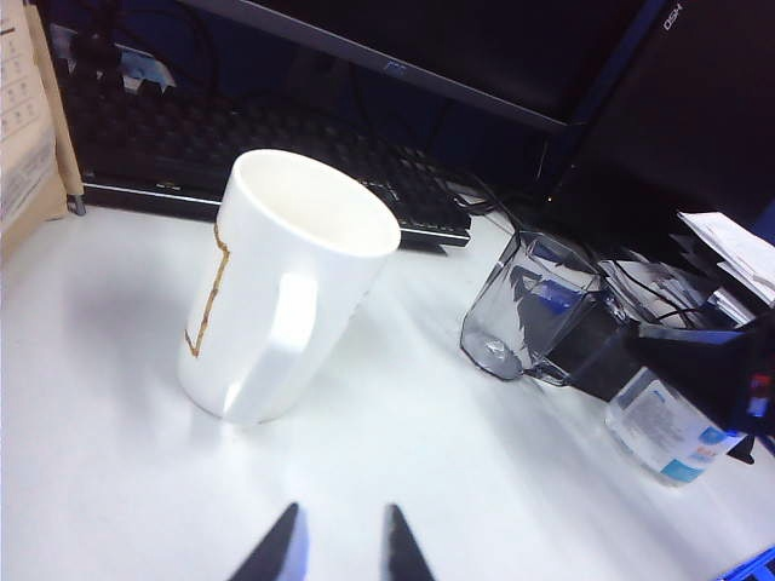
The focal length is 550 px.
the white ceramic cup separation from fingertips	14.4 centimetres
